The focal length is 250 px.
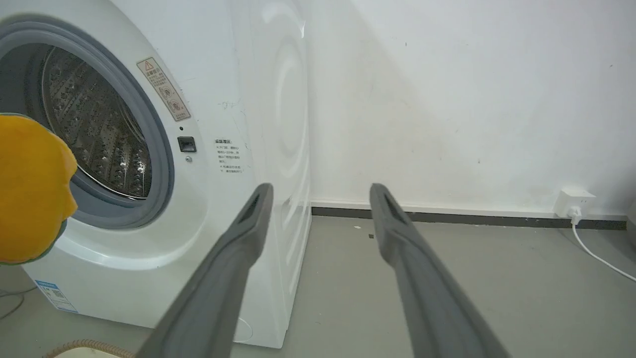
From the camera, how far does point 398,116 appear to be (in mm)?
768

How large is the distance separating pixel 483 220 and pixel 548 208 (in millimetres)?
230

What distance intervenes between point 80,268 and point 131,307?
13.2cm

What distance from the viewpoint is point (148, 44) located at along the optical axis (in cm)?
28.2

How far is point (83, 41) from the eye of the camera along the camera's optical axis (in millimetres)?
290

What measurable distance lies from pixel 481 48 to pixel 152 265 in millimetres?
944

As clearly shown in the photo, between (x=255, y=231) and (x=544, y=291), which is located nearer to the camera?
(x=255, y=231)

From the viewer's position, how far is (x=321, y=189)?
36.14 inches

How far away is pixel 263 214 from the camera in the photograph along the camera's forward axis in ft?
0.309

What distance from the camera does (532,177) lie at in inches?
31.55

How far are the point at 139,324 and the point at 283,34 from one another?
715 mm

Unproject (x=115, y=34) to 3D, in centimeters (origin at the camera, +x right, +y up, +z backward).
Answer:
(-24.0, 17.2, -28.2)

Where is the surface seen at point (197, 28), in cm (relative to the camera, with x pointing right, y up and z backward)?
(-12.4, 15.5, -25.1)

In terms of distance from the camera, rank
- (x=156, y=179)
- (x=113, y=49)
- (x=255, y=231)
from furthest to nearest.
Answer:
(x=156, y=179), (x=113, y=49), (x=255, y=231)

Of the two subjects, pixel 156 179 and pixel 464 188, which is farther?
pixel 464 188

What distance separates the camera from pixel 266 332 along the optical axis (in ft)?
1.636

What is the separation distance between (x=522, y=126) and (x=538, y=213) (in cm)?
34.6

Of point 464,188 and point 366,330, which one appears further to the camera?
point 464,188

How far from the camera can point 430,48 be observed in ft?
2.223

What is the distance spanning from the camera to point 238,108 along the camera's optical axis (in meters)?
0.285

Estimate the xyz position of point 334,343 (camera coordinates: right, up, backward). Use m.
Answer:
(0.041, -0.380, -0.555)

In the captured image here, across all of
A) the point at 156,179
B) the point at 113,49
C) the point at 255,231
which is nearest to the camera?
the point at 255,231

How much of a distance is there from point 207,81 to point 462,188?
2.825 feet
